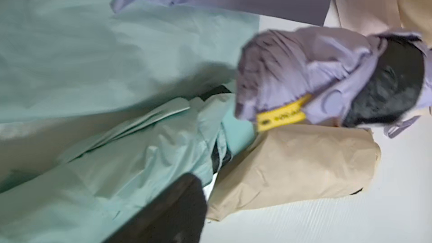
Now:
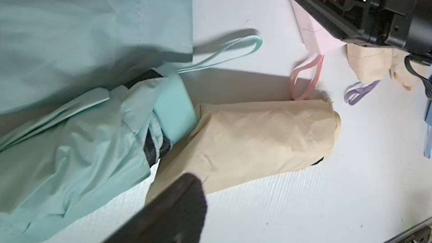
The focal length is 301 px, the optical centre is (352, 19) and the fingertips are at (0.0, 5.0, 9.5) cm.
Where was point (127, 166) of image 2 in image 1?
[197, 171]
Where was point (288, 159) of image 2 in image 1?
[330, 185]
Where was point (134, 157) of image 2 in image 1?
[204, 164]
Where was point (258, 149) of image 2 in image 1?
[305, 170]
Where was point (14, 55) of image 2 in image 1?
[123, 63]
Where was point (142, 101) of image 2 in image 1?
[214, 113]
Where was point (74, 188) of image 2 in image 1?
[156, 185]
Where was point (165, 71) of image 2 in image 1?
[233, 88]
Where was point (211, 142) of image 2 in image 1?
[266, 158]
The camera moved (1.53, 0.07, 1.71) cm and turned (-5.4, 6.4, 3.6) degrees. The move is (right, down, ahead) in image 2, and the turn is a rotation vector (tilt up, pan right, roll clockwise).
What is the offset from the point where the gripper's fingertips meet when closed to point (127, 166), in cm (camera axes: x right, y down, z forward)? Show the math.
Same point in image 1: (197, 171)
Lens distortion: small
With the camera's turn undone = (197, 171) rotated by (5.4, -6.4, -3.6) degrees = (169, 156)
Disparity in x = 169 - 127 = 42 px
Pixels from centre = 169 - 352 = -183 px
Depth = (focal length * move right - pixels from centre * move ahead) / disparity = (301 * 1.53 - (-183) * 1.71) / 42 = (460.53 - (-312.93)) / 42 = 773.46 / 42 = 18.4 cm
Right of the camera ≈ -13.8 cm
Down from the camera ≈ 8.4 cm
From the fingertips = (right, down, depth) - fingertips = (-13.8, 8.4, 18.4) - (0.0, 5.0, 9.5) = (-13.8, 3.4, 8.9) cm
Would closing now pinch that exact spot? no
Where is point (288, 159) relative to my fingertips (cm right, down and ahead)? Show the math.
Same point in image 1: (330, 185)
Lens distortion: small
With the camera's turn undone = (330, 185) rotated by (5.4, -6.4, -3.6) degrees = (307, 154)
Disparity in x = 307 - 288 = 19 px
Pixels from centre = 307 - 352 = -45 px
Depth = (focal length * move right - pixels from centre * move ahead) / disparity = (301 * 1.53 - (-45) * 1.71) / 19 = (460.53 - (-76.95)) / 19 = 537.48 / 19 = 28.3 cm
Right of the camera ≈ -6.1 cm
Down from the camera ≈ 12.4 cm
From the fingertips = (right, down, depth) - fingertips = (-6.1, 12.4, 28.3) - (0.0, 5.0, 9.5) = (-6.1, 7.4, 18.8) cm
Would closing now pinch that exact spot? no
